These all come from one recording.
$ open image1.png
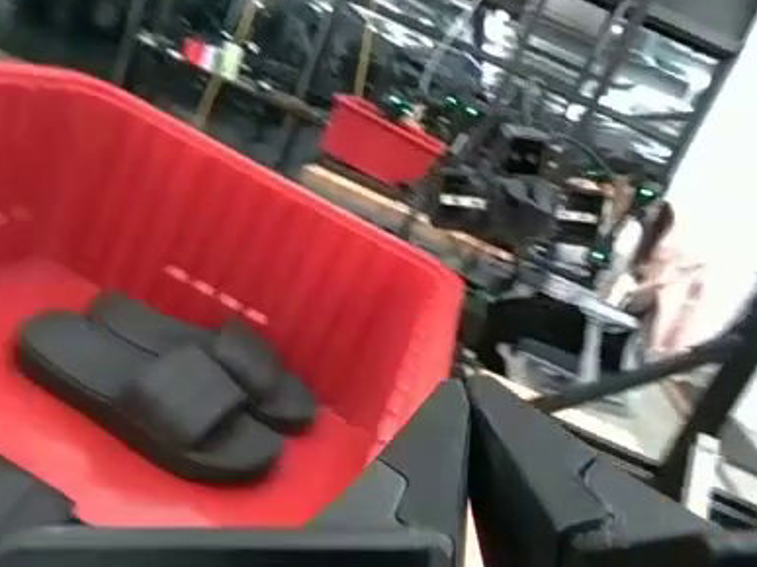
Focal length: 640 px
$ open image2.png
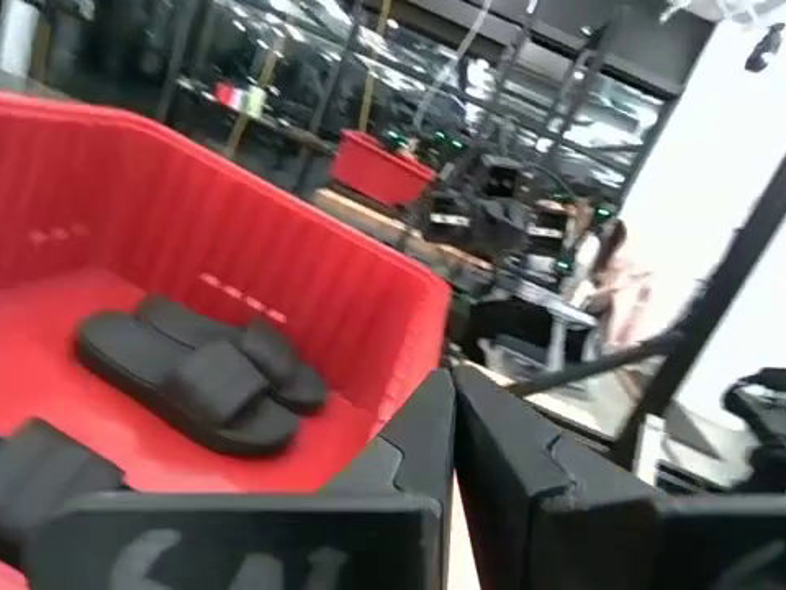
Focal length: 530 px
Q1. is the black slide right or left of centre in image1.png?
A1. Left.

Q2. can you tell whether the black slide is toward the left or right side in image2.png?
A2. Left.

